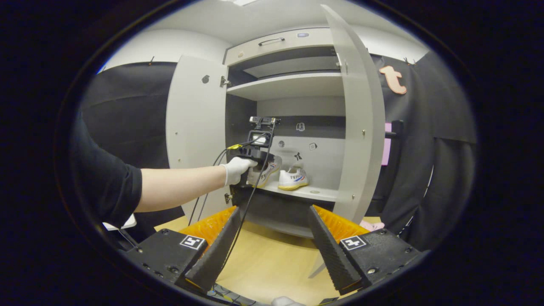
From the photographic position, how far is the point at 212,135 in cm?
48.8

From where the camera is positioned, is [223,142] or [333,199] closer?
[333,199]

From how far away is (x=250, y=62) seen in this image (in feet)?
1.519

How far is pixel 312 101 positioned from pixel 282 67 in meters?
0.252

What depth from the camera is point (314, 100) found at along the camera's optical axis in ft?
1.940

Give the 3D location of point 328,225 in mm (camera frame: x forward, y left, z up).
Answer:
(102, -50, -71)

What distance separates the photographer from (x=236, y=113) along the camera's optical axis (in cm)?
59.5

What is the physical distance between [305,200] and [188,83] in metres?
0.806

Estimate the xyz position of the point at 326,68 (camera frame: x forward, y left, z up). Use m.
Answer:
(0.505, -0.263, 0.497)

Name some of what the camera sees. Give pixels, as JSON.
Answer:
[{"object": "held shoe", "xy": [269, 169]}]

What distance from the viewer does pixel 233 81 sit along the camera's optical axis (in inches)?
20.60

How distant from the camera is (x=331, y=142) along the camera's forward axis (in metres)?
0.598

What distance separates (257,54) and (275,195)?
0.811m

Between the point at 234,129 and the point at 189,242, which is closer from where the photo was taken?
the point at 189,242

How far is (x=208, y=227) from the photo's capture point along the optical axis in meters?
0.094

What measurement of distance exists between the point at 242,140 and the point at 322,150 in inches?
15.56

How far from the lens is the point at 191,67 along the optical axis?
0.322m

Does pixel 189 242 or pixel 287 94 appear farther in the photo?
pixel 287 94
